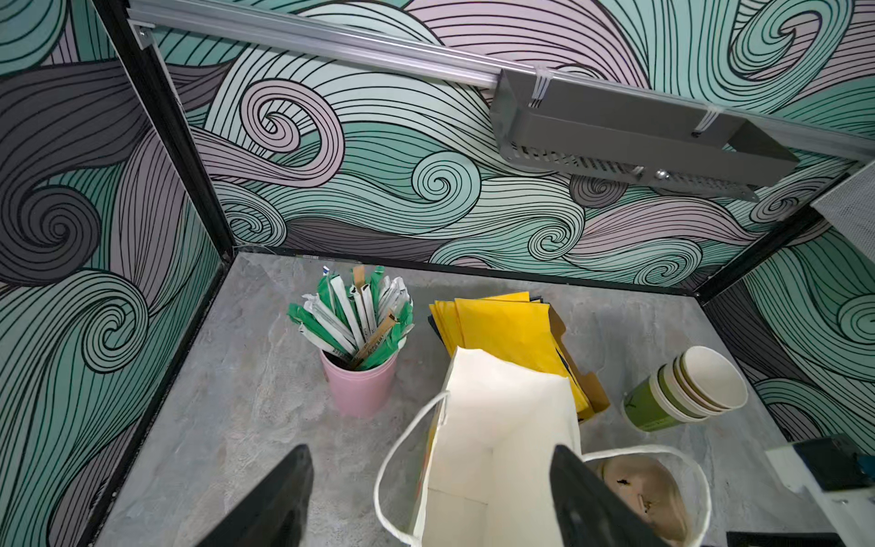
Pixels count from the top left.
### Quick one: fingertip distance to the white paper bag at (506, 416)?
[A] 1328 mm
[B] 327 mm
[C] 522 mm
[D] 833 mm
B

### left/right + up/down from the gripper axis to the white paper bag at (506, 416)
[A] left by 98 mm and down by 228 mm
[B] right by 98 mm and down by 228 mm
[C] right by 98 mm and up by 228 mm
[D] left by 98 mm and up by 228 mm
B

